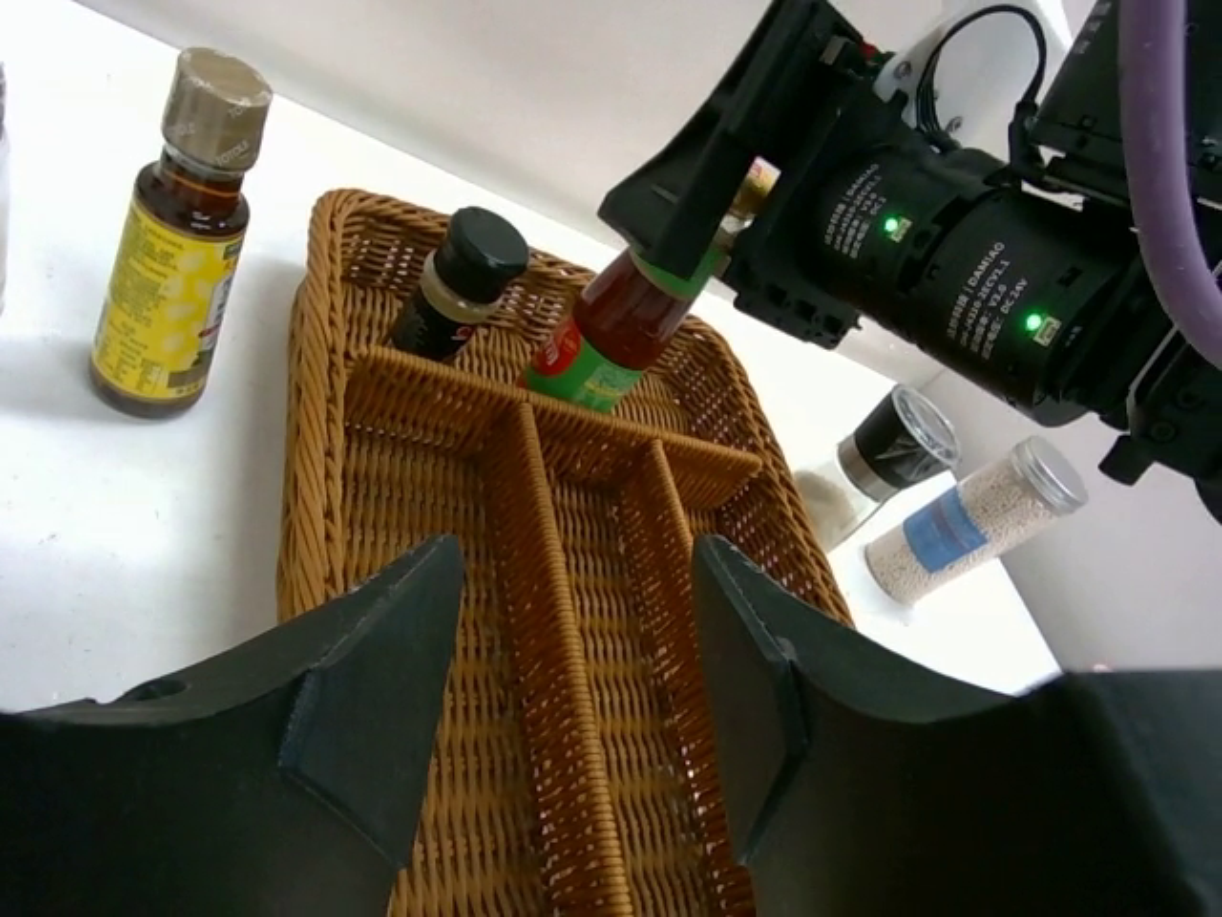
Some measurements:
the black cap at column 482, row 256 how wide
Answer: 0.036 meters
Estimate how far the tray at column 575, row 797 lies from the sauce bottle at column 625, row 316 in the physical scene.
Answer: 0.216 meters
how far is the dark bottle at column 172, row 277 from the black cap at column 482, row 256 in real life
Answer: 0.123 meters
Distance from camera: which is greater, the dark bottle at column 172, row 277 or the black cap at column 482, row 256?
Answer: the black cap
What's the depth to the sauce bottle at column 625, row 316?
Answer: 0.362 meters
